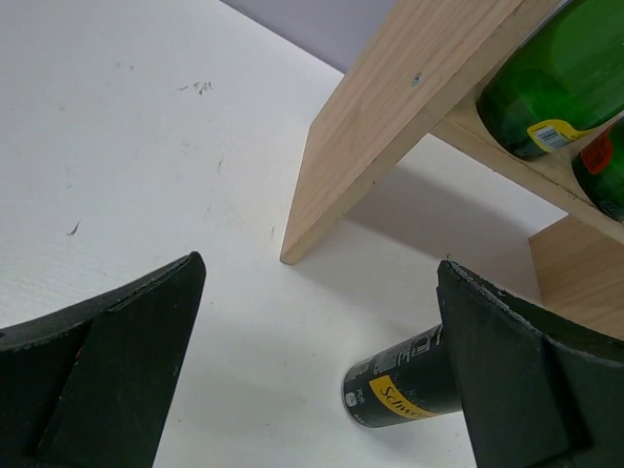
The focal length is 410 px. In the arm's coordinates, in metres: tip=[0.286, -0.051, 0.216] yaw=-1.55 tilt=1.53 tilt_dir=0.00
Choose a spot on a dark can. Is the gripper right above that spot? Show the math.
Dark can: at (405, 384)
Going straight down, the gripper lands at: (183, 390)
Gap right in the picture ≈ 0.131 m
Gap up in the picture ≈ 0.003 m
Picture right, in the arm's axes = (cos(yaw), sin(yaw)) = (cos(-1.55), sin(-1.55)) = (0.021, -1.000)
Picture up, in the arm's axes = (-sin(yaw), cos(yaw)) = (1.000, 0.021)
Move = gap right * picture right + gap up * picture up = 0.131 * (0.021, -1.000) + 0.003 * (1.000, 0.021) = (0.006, -0.131) m
New position = tip + move = (0.286, -0.051) + (0.006, -0.131) = (0.292, -0.182) m
Length of the move = sqrt(0.006^2 + (-0.131)^2) = 0.131 m
Lined up (within 0.02 m)? 0.131 >= 0.02, so no
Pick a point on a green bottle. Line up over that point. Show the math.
Green bottle: at (602, 52)
Going straight down, the gripper lands at: (183, 390)
Gap right in the picture ≈ 0.114 m
Gap up in the picture ≈ 0.119 m
Picture right, in the arm's axes = (cos(yaw), sin(yaw)) = (cos(-1.55), sin(-1.55)) = (0.021, -1.000)
Picture up, in the arm's axes = (-sin(yaw), cos(yaw)) = (1.000, 0.021)
Move = gap right * picture right + gap up * picture up = 0.114 * (0.021, -1.000) + 0.119 * (1.000, 0.021) = (0.121, -0.112) m
New position = tip + move = (0.286, -0.051) + (0.121, -0.112) = (0.407, -0.163) m
Length of the move = sqrt(0.121^2 + (-0.112)^2) = 0.165 m
Lined up before the move (within 0.02 m)? 0.165 >= 0.02, so no
